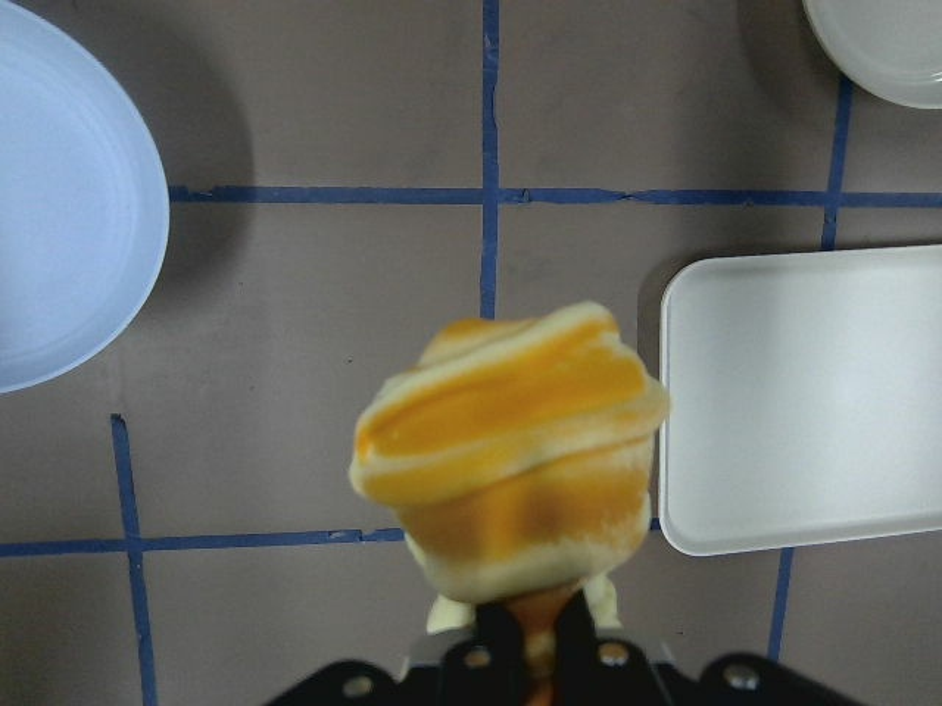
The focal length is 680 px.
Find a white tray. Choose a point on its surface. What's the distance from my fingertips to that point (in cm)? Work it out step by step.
Where the fingertips would meet: at (525, 604), depth ~ 16.0 cm
White tray: at (802, 359), depth ~ 49.0 cm
Ahead = object depth - fingertip depth = 49.0 - 16.0 = 33.0 cm
Right of the fingertips ~ 22.2 cm
Down from the fingertips ~ -5.2 cm
Distance = sqrt(ahead**2 + right**2 + down**2) = sqrt(33.0**2 + 22.2**2 + (-5.2)**2) = 40.1 cm
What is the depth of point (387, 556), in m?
0.493
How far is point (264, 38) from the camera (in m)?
0.407
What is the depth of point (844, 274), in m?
0.477
